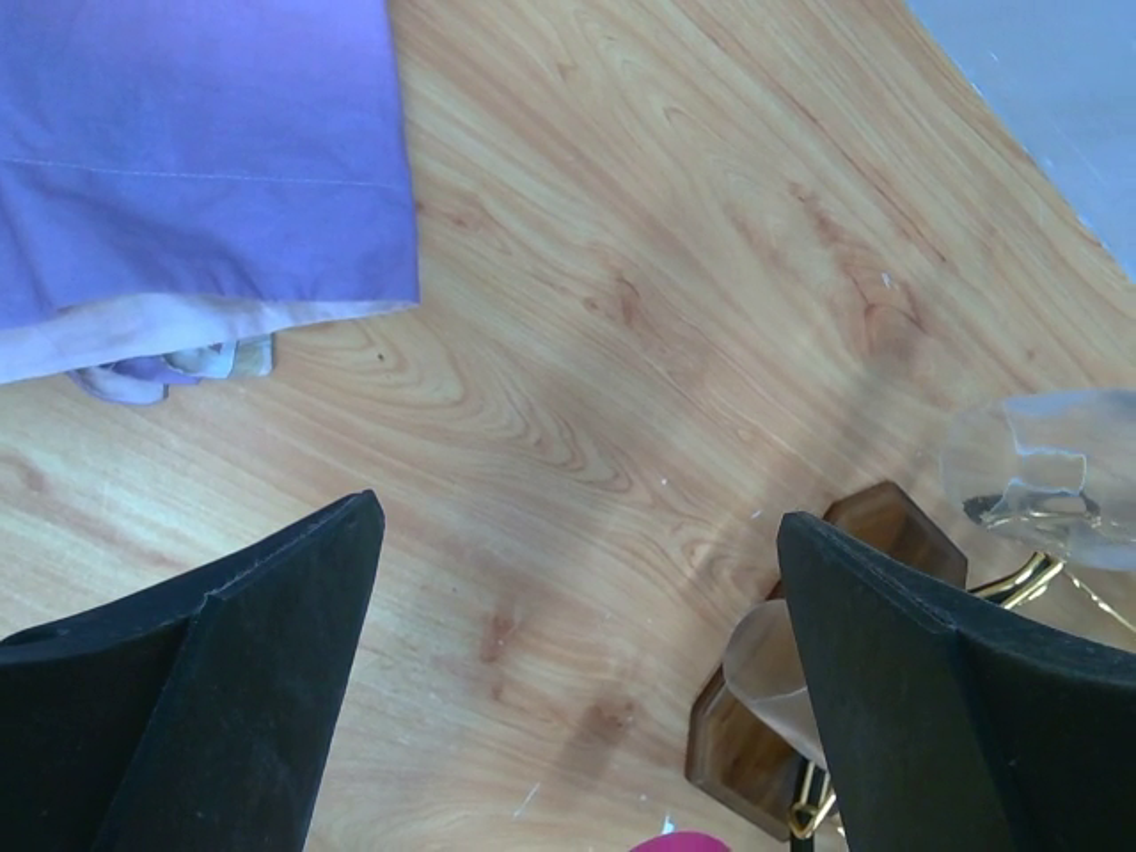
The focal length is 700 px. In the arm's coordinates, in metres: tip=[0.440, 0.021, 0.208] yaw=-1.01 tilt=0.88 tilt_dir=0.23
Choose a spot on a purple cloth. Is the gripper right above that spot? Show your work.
Purple cloth: pixel (203, 146)
Spot straight below the gripper: (431, 447)
Offset right in the picture: about -0.091 m
Offset up in the picture: about 0.114 m
Picture right, in the arm's axes = (cos(yaw), sin(yaw)) = (cos(-1.01), sin(-1.01)) = (0.532, -0.847)
Picture up, in the arm's axes = (-sin(yaw), cos(yaw)) = (0.847, 0.532)
Move = offset right * picture right + offset up * picture up = -0.091 * (0.532, -0.847) + 0.114 * (0.847, 0.532) = (0.048, 0.138) m
Goal = tip + move = (0.440, 0.021) + (0.048, 0.138) = (0.488, 0.159) m
Distance to move = sqrt(0.048^2 + 0.138^2) = 0.146 m
Lined up (within 0.02 m)? 0.146 >= 0.02, so no
